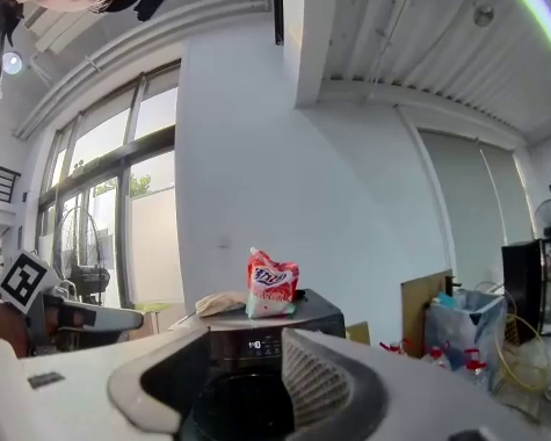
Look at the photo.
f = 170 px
| depth order pixel [173, 392] vs pixel [316, 157] - farther | Pixel [316, 157] |
| which farther pixel [165, 251] vs pixel [137, 163] | Pixel [137, 163] |
| pixel [352, 186] depth (from camera) | 5 feet |
| pixel [277, 188] camera distance | 4 feet |
| pixel [229, 250] observed depth | 4 feet |
| d(pixel [229, 250], pixel [173, 392]) | 4 feet |
| pixel [165, 251] to pixel [137, 163] straight line | 4 feet |
